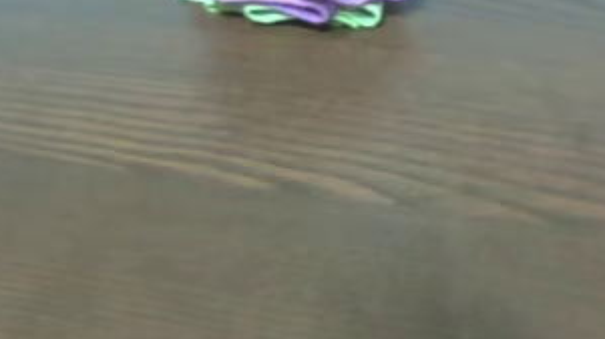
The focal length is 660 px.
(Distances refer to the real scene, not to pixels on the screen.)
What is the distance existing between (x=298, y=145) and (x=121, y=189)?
0.092 metres

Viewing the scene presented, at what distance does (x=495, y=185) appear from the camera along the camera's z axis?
32.4 cm

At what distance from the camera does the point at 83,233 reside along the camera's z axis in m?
0.314

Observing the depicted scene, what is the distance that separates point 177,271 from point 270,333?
0.055 m

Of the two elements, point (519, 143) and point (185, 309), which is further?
point (519, 143)

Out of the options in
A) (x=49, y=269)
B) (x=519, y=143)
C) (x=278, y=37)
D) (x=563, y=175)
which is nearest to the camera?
(x=49, y=269)

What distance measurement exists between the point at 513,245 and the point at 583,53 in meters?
0.185

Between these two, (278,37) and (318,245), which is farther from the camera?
(278,37)

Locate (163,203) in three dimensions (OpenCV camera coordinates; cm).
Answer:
(-6.6, 1.7, 32.7)

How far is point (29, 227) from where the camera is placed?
320 mm

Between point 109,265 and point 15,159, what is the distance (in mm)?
99

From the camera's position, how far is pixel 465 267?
28.5cm

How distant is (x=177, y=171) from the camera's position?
13.57 inches

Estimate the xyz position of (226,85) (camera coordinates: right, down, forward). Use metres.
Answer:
(-0.044, -0.049, 0.402)

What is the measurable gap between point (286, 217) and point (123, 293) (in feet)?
0.265

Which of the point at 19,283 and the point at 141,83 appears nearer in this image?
the point at 19,283

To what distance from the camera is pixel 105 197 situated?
1.092 ft

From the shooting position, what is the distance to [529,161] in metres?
0.337

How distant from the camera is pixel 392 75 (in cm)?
40.2

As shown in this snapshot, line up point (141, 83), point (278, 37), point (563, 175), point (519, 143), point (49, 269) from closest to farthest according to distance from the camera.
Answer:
1. point (49, 269)
2. point (563, 175)
3. point (519, 143)
4. point (141, 83)
5. point (278, 37)

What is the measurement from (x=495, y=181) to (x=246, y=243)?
13.0 cm

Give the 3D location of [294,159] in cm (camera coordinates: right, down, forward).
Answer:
(-0.3, -0.5, 34.7)

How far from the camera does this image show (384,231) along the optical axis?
0.305 metres
